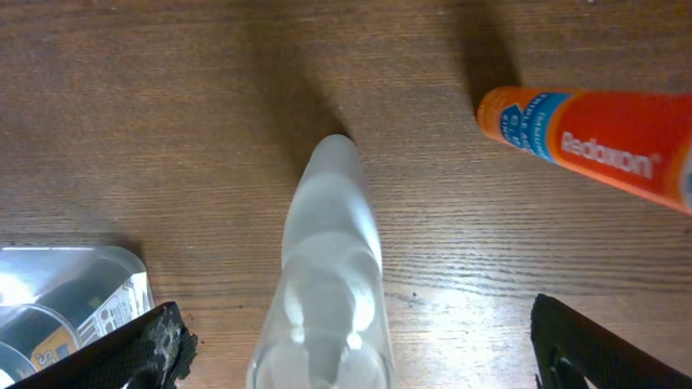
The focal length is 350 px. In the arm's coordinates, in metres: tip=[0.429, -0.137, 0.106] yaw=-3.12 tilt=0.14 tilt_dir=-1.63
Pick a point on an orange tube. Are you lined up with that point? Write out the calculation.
Orange tube: at (613, 135)
Going straight down, the gripper lands at: (341, 197)
Offset right in the picture ≈ 0.073 m
Offset up in the picture ≈ 0.048 m
Picture right, in the arm's axes = (cos(yaw), sin(yaw)) = (cos(-3.12), sin(-3.12)) = (-1.000, -0.022)
Picture up, in the arm's axes = (-sin(yaw), cos(yaw)) = (0.022, -1.000)
Move = offset right × picture right + offset up × picture up = 0.073 × (-1.000, -0.022) + 0.048 × (0.022, -1.000) = (-0.072, -0.050) m
Goal = tip + move = (0.429, -0.137) + (-0.072, -0.050) = (0.357, -0.187) m
Length of the move = √((-0.072)² + (-0.050)²) = 0.088 m
Lined up (within 0.02 m)? 0.088 ≥ 0.02, so no
